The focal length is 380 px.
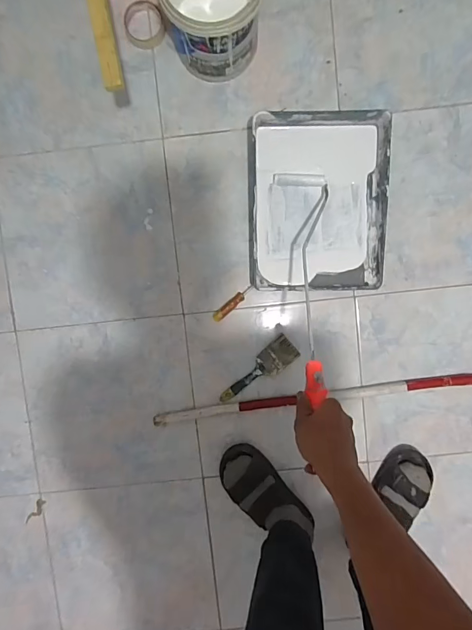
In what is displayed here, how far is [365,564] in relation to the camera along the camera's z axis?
35.5cm

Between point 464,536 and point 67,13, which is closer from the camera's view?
point 67,13

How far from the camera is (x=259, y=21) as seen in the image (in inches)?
31.95

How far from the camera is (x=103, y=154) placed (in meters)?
0.846

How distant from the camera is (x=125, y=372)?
87.7 centimetres

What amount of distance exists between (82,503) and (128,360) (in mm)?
367

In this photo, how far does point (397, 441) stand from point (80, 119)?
40.21 inches

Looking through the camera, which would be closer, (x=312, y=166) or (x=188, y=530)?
(x=312, y=166)

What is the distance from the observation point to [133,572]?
93.6 centimetres

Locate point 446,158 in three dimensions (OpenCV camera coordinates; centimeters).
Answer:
(45.5, -33.9, 82.8)

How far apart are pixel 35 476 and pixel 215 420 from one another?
0.449 m

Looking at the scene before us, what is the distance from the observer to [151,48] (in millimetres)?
818

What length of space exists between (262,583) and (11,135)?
105.0 centimetres

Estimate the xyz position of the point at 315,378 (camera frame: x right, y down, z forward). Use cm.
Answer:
(12.2, 9.8, 58.6)

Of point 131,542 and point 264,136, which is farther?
point 131,542

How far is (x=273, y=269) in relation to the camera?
0.821 m

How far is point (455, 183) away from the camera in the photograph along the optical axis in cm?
83.2

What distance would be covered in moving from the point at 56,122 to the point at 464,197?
0.908m

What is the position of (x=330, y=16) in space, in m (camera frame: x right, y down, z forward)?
(0.200, -0.634, 0.812)

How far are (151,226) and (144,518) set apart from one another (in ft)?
2.270

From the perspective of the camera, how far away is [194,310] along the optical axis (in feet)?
2.852
